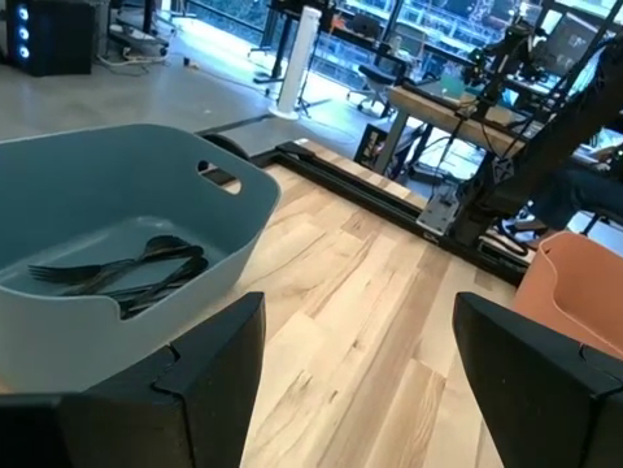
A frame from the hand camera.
1. So is the spot at (94,46) further from the camera than 5 ft, would you say? Return JSON.
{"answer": true}
2. The spot at (347,73) is how far from the camera, in feet? Return JSON.
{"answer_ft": 14.6}
3. What distance separates the spot at (162,200) from the camera, in feet? Return JSON.
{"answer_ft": 1.6}
4. Judge whether the spot at (453,161) lies more than 4.8 ft away from the camera. Return JSON.
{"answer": true}
5. The spot at (566,129) vs the spot at (326,194): is the first one farther from the camera? Return JSON.
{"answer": false}
6. How far does the spot at (471,33) lie from the point of view of this shot, in feet? Return JSON.
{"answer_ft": 12.4}
